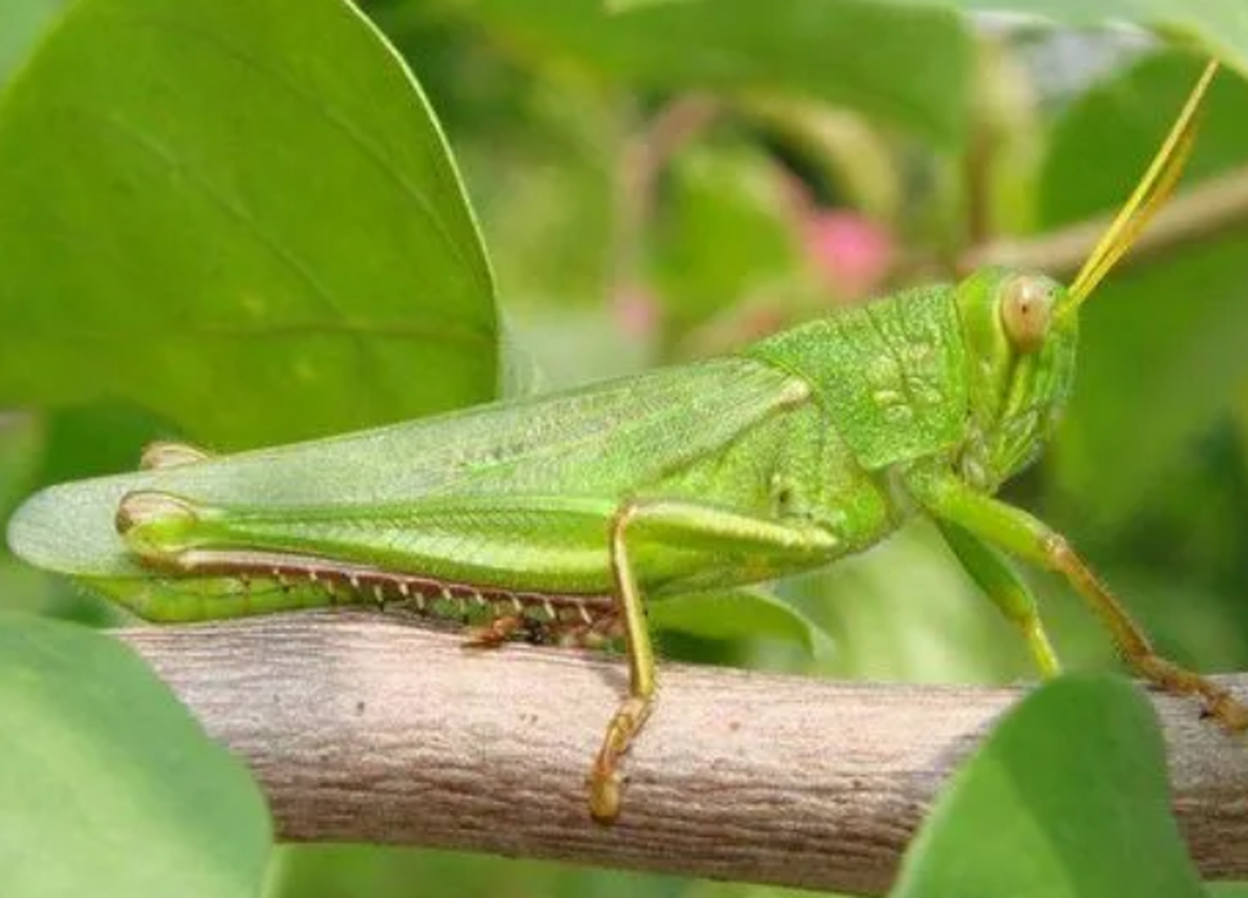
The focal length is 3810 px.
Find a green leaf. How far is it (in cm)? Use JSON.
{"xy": [738, 619], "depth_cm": 23.3}
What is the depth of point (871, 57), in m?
0.321
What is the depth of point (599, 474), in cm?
23.7
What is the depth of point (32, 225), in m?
0.241
